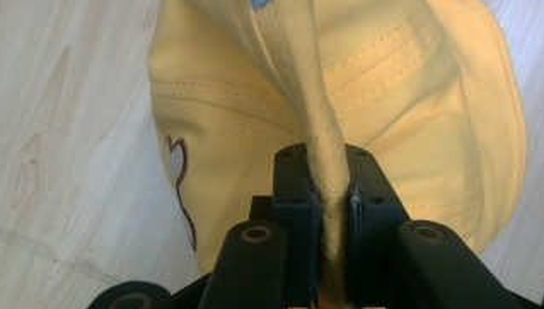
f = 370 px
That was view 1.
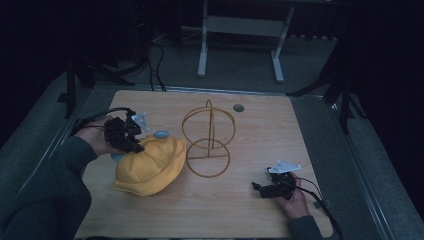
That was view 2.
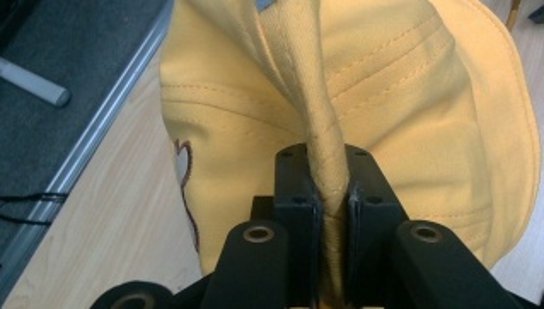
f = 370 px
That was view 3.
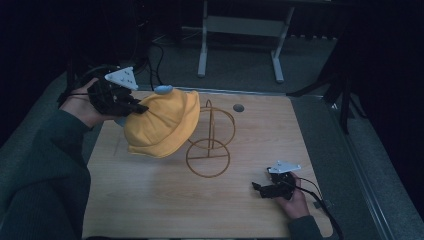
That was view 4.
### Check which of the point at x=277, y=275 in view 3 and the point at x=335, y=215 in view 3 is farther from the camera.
point at x=335, y=215 in view 3

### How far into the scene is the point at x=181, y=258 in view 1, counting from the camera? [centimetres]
28.3

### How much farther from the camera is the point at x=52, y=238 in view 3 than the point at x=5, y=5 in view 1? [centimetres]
17.3

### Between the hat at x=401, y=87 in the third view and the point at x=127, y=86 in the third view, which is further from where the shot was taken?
point at x=127, y=86 in the third view

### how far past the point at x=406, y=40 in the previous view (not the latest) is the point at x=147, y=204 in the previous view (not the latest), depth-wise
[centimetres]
32.6

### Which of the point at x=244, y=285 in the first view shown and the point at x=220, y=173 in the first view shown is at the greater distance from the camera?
point at x=220, y=173 in the first view shown

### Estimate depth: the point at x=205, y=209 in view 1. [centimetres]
14.7

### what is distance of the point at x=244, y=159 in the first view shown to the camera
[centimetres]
14.2

